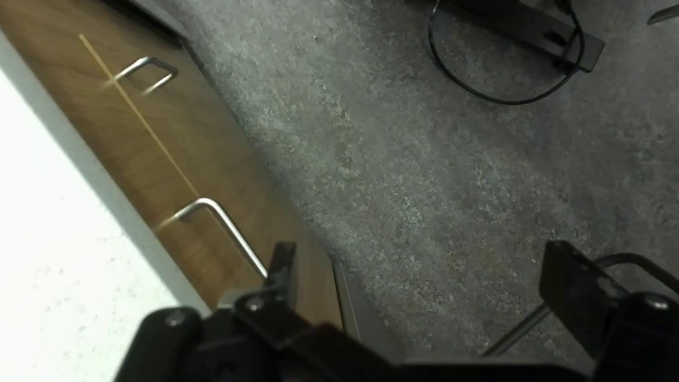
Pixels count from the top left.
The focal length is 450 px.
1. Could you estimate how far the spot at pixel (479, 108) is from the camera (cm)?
about 107.3 cm
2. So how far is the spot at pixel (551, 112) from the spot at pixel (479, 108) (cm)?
about 17.4 cm
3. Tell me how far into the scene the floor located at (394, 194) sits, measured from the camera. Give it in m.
about 1.083 m
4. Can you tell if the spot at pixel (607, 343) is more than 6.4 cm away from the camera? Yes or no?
yes
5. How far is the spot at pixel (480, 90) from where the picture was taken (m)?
about 1.069 m
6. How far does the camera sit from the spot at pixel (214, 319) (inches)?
about 4.5 in
